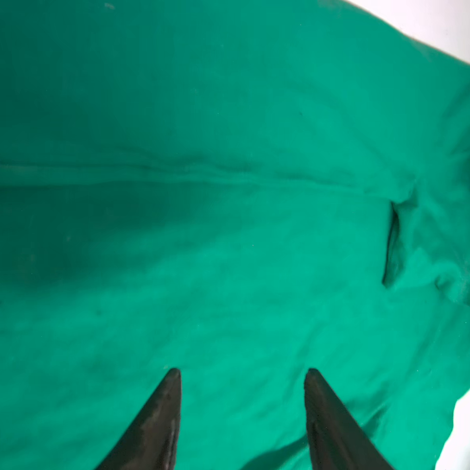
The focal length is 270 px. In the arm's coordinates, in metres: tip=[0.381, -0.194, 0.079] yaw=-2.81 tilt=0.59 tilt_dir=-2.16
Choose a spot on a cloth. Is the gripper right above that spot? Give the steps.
Cloth: pixel (157, 184)
Going straight down, the gripper lands at: (187, 320)
Error right in the picture ≈ -0.015 m
Error up in the picture ≈ 0.068 m
Picture right, in the arm's axes = (cos(yaw), sin(yaw)) = (cos(-2.81), sin(-2.81)) = (-0.946, -0.326)
Picture up, in the arm's axes = (-sin(yaw), cos(yaw)) = (0.326, -0.946)
Move = error right × picture right + error up × picture up = -0.015 × (-0.946, -0.326) + 0.068 × (0.326, -0.946) = (0.036, -0.059) m
Target = tip + move = (0.381, -0.194) + (0.036, -0.059) = (0.417, -0.253) m
Distance to move = √(0.036² + (-0.059)²) = 0.069 m
Lined up (within 0.02 m)? 0.069 ≥ 0.02, so no
